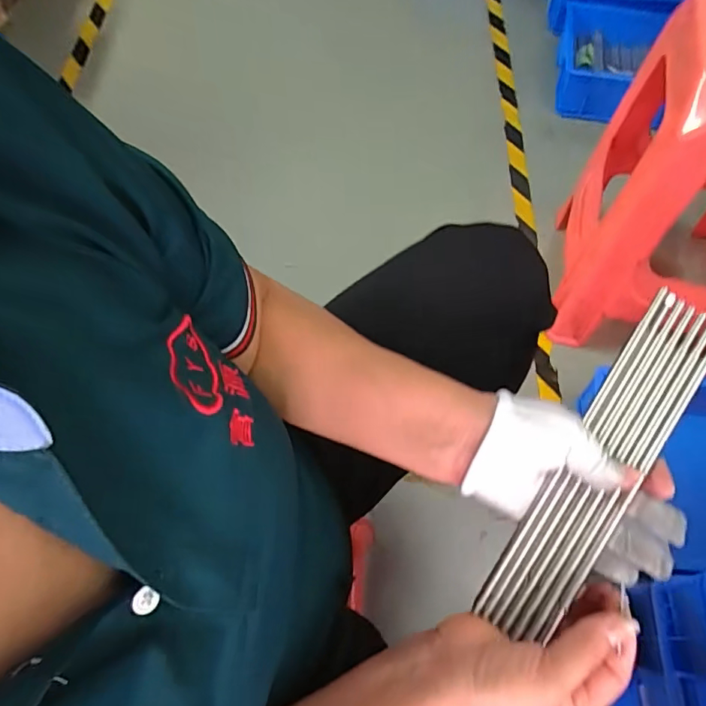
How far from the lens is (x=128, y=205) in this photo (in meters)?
0.21

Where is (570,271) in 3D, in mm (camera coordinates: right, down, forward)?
(389, -138, 839)

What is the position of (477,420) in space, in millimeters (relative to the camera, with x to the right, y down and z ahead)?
(80, 45, 298)

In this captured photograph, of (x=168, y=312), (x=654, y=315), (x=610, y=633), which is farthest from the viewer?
(x=654, y=315)

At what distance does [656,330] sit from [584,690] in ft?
0.76

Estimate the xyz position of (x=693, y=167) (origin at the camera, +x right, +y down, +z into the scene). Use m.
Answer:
(0.425, -0.226, 0.585)

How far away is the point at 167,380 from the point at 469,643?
0.23 meters

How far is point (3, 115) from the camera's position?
171mm

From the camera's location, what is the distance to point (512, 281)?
1.400ft

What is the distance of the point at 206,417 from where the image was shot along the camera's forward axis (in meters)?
0.22

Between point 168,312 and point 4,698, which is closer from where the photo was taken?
point 4,698

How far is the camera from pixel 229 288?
29.8cm

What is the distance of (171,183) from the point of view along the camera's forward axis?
27.2 centimetres

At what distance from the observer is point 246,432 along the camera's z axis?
0.25 m

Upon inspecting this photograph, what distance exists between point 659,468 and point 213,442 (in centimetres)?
26.9

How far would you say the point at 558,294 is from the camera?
2.862 ft

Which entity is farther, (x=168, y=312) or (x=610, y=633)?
(x=610, y=633)

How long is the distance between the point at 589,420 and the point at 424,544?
0.46 m

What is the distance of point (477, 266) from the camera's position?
0.43 metres

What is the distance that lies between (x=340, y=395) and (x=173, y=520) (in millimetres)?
161

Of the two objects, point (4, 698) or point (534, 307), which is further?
point (534, 307)

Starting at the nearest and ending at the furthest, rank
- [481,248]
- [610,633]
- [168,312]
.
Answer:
[168,312], [610,633], [481,248]

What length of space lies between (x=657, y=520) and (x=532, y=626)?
4.18 inches
